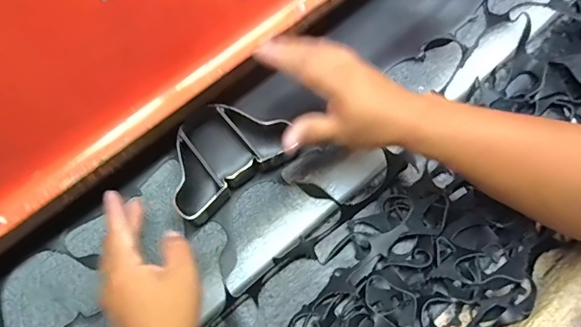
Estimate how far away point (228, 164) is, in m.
0.426
